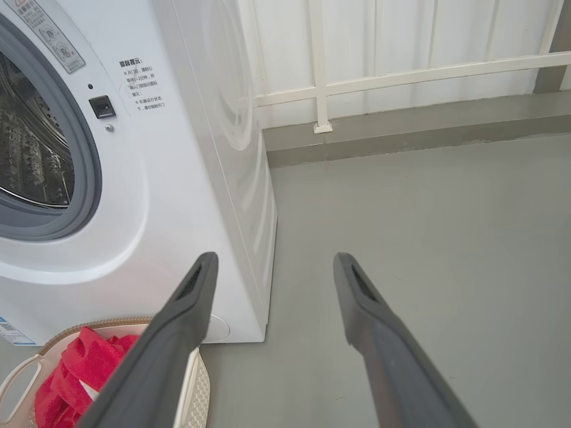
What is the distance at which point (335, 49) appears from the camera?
3.531 ft

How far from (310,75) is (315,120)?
0.176 metres

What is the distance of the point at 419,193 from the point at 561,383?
540 mm

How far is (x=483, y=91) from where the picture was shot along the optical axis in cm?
121.5

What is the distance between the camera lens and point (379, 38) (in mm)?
1039

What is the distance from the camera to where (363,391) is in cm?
47.4

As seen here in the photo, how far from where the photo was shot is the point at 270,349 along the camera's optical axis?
553 mm

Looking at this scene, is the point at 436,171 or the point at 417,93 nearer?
the point at 436,171

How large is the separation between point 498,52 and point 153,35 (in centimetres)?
129.2

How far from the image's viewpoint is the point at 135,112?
0.944 feet

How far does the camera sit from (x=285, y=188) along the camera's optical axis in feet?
3.303

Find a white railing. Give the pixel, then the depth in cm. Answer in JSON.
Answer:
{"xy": [424, 75], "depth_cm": 108.6}

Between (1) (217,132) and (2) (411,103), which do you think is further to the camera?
(2) (411,103)

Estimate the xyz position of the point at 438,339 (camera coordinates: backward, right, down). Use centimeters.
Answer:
(-52.7, 27.0, 22.3)

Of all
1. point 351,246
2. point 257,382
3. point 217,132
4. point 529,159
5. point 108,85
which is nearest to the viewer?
point 108,85

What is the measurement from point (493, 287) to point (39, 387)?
834mm

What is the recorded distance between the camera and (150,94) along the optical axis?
0.278 m

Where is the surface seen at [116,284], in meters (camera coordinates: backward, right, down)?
(-0.449, -0.272, 0.114)
